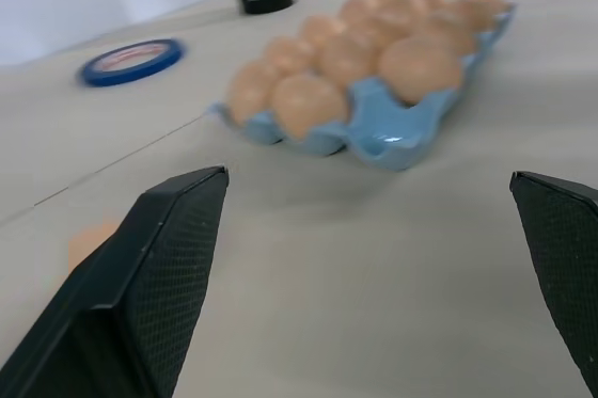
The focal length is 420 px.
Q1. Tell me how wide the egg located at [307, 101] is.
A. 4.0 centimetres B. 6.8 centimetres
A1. A.

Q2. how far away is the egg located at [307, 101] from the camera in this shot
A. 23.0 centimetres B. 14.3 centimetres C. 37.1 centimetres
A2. A.

